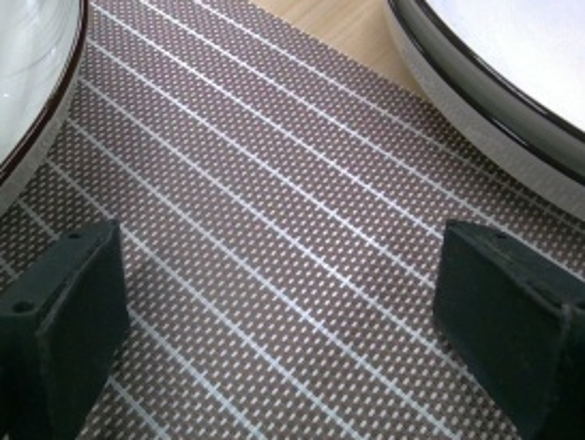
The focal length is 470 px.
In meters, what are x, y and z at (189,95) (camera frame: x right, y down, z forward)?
(-0.031, -0.037, 0.136)

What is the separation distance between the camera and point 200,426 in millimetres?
92

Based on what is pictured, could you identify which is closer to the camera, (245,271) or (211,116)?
(245,271)

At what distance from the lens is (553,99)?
0.137m

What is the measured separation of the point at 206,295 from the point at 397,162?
63mm

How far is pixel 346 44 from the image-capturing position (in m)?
0.155

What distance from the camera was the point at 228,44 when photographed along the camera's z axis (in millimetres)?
149

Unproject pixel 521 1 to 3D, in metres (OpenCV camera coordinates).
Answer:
(0.072, -0.070, 0.157)

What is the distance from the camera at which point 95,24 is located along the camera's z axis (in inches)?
5.86

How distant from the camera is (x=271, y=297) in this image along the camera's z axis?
0.108 metres

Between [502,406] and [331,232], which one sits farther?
[331,232]

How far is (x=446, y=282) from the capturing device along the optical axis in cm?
9.2

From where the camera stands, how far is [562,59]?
0.147 meters

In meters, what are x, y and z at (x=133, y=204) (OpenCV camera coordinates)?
(-0.041, -0.004, 0.116)

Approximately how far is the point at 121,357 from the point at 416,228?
7.7 centimetres

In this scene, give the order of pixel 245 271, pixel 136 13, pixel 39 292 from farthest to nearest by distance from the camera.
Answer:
1. pixel 136 13
2. pixel 245 271
3. pixel 39 292

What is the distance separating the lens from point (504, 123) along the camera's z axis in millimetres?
98

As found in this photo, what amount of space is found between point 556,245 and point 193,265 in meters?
0.089

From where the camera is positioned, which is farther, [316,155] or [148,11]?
[148,11]

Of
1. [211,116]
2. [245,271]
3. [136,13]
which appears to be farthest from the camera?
[136,13]

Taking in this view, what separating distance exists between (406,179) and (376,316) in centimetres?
4.0

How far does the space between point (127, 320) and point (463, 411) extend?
2.90 inches

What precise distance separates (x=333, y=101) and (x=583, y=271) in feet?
0.253
